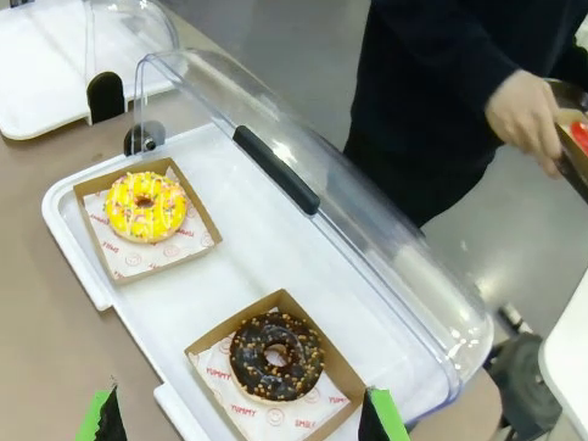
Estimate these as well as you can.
If a push sent the chocolate donut at (264,380) sliding away from the yellow donut at (146,201), which direction would it head from the camera's viewpoint, left or right? Right.
Turning the image 90 degrees clockwise, in which half would the cardboard box at (162,165) land, bottom or top? Top.
Putting the chocolate donut at (264,380) and the yellow donut at (146,201) in a lunchbox without changing their sideways order in the image, on which side does the yellow donut at (146,201) end up: left or right? Left.
Working up from the photo's lower edge, would the yellow donut at (146,201) be met later than the chocolate donut at (264,380)? Yes.
Pulling the cardboard box at (162,165) toward the side edge of the photo it's farthest from: left or right? Right.
